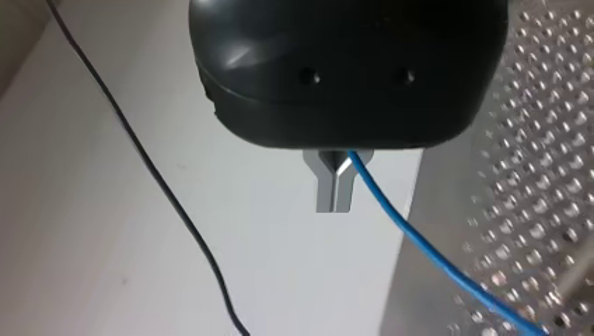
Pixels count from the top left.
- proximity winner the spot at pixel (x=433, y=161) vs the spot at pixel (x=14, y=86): the spot at pixel (x=433, y=161)
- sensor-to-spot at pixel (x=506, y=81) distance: 14.5 in
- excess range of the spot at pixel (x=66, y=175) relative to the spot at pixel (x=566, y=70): 41.6 in
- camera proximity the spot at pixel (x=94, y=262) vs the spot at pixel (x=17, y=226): the spot at pixel (x=94, y=262)
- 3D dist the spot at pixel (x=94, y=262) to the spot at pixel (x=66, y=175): 15.3 in
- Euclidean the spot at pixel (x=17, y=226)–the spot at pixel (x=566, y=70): 61.0 in
